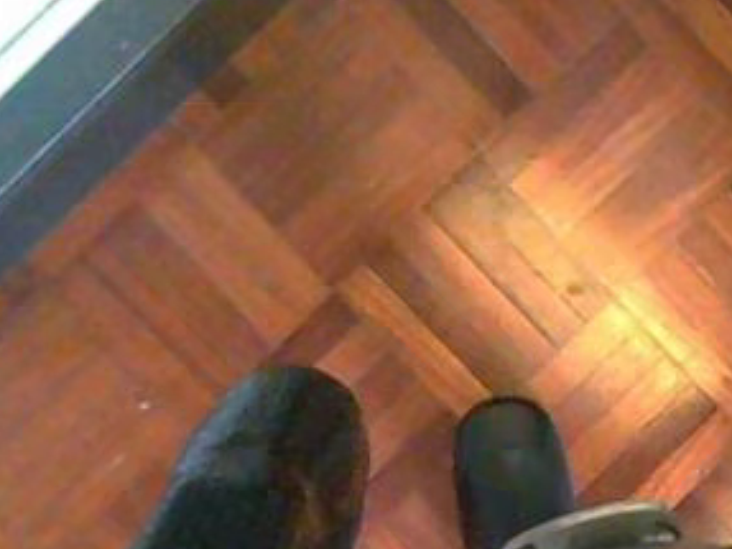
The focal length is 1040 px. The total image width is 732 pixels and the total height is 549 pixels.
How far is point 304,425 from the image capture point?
0.088m

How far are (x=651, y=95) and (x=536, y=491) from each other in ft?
0.850

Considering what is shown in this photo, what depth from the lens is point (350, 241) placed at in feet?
2.146

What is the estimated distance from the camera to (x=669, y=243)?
2.106 ft

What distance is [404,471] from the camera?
64.3 centimetres

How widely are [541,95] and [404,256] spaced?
132 mm

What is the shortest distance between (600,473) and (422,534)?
0.388 ft

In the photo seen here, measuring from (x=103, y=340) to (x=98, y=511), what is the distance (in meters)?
0.104

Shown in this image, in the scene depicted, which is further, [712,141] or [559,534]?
[712,141]

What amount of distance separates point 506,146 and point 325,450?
1.907ft

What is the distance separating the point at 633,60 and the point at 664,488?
27.1cm

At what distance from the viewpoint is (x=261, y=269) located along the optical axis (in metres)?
0.657

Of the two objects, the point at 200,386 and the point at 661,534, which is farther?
the point at 200,386

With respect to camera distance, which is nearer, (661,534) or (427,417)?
(661,534)

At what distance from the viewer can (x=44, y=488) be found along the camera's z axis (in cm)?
65.3

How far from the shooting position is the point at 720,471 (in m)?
0.628

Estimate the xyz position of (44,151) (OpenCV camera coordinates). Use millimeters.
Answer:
(-173, -66, 609)

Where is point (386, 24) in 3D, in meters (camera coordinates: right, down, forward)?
(0.014, -0.153, 0.662)

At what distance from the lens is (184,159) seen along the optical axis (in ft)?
2.173

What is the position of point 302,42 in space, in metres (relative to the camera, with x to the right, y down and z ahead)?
(-0.037, -0.141, 0.664)

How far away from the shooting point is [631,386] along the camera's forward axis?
2.088 feet
